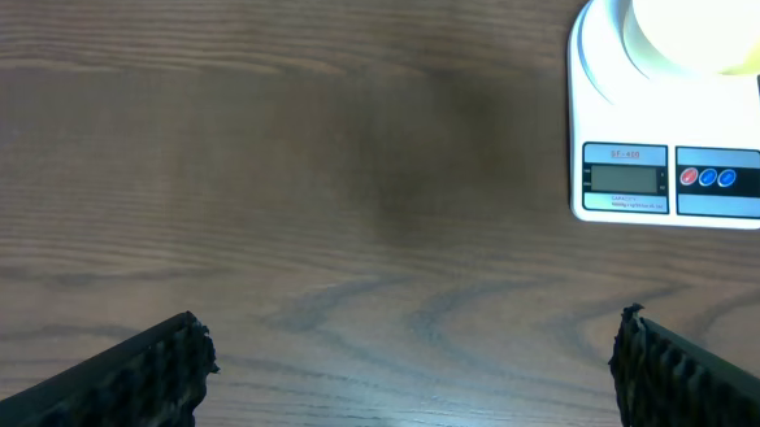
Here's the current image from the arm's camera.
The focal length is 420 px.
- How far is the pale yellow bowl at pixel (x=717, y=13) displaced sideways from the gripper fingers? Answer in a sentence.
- The left/right displacement of the pale yellow bowl at pixel (x=717, y=13) relative to the tool tip is 24.0 centimetres to the right.
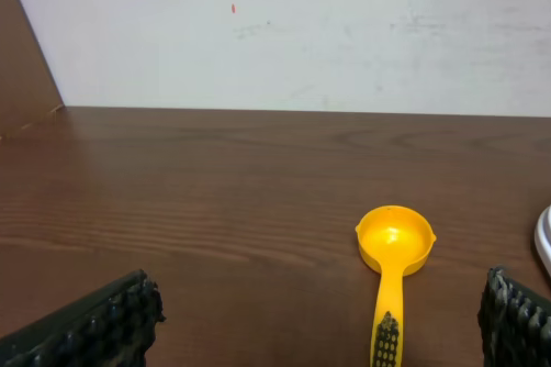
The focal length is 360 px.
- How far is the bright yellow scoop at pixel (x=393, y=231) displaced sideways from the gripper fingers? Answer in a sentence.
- The left/right displacement of the bright yellow scoop at pixel (x=393, y=231) relative to the tool tip is 6.6 centimetres to the right.
